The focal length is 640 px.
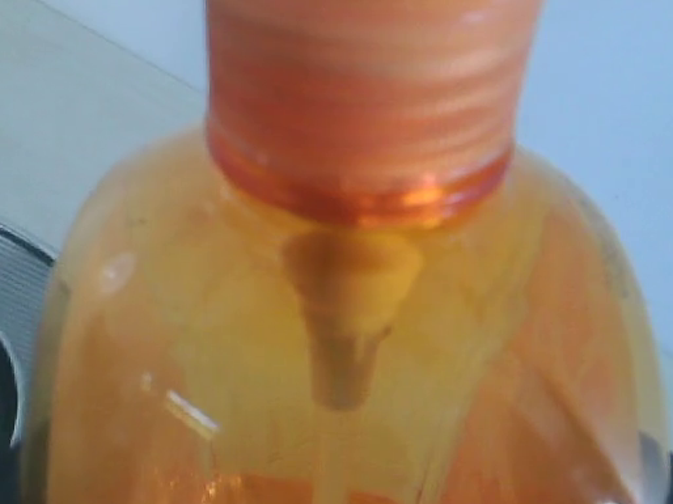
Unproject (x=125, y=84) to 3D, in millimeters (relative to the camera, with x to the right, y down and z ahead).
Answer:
(-196, -156, 600)

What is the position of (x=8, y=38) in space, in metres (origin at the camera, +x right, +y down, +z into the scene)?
(-0.299, -0.195, 0.593)

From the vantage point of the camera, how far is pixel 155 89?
2.006ft

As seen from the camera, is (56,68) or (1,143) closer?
(1,143)

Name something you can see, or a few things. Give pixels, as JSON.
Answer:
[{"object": "bottle", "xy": [348, 342]}]

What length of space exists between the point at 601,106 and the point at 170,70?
0.377 metres

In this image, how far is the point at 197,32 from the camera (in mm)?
570

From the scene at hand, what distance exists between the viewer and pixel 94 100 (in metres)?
0.559

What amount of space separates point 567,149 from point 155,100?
364 millimetres

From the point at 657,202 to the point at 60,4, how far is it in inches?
21.99

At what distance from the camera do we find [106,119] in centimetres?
54.0

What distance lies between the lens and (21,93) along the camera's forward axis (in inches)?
20.76

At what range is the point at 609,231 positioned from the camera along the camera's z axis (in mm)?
516

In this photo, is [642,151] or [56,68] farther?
[56,68]

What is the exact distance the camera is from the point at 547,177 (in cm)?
51.1

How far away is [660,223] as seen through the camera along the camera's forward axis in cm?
49.9

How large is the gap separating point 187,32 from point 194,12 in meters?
0.020
